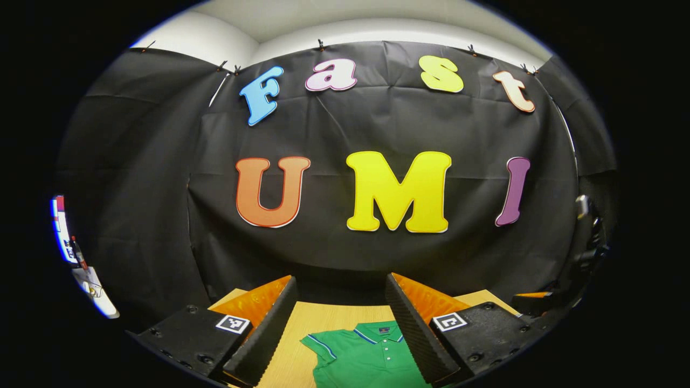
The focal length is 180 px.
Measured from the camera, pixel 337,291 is 53.8 centimetres away.
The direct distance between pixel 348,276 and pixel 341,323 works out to 19.5 centimetres.
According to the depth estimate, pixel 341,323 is 37.6 centimetres from the camera.
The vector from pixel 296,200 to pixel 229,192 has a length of 28.7 centimetres.
